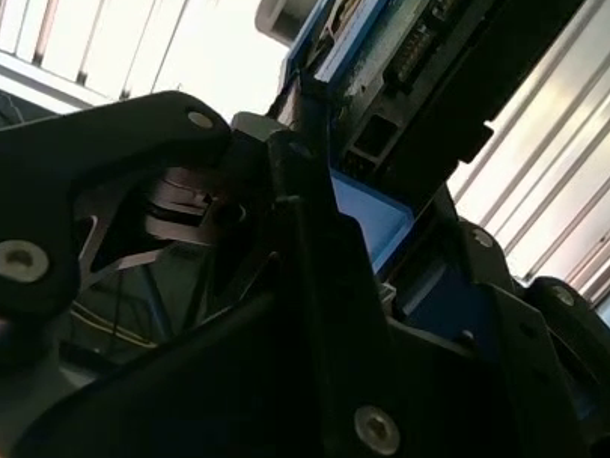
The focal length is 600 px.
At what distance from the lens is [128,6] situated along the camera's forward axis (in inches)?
19.07

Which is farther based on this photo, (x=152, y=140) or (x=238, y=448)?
(x=152, y=140)

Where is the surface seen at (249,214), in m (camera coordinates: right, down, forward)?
(-0.011, -0.003, 0.118)

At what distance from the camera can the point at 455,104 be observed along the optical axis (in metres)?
0.124

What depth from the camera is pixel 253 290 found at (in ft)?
0.339

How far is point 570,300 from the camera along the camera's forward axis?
0.406 feet

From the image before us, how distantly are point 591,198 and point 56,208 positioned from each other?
57.5 cm

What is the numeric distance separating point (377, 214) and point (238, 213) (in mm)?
34

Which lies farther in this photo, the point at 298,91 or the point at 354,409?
the point at 298,91

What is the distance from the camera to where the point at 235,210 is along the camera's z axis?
117mm

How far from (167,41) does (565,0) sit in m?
0.440

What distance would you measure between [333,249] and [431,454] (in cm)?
3.3

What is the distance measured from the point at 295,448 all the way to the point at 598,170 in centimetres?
55.7

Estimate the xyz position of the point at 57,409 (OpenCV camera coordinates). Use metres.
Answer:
(-0.026, 0.019, 0.065)

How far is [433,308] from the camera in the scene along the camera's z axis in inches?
4.86

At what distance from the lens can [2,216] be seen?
3.01 inches

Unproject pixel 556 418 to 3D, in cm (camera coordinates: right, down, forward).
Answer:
(3.5, 2.7, 8.5)

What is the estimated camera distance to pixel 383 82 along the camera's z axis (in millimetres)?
128

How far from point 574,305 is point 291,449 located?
0.078 metres

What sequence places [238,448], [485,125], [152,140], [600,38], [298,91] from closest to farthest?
[238,448], [152,140], [485,125], [298,91], [600,38]

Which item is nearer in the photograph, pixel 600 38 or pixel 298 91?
pixel 298 91

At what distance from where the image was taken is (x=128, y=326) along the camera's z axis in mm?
1803

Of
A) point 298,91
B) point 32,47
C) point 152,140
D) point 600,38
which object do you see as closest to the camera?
point 152,140
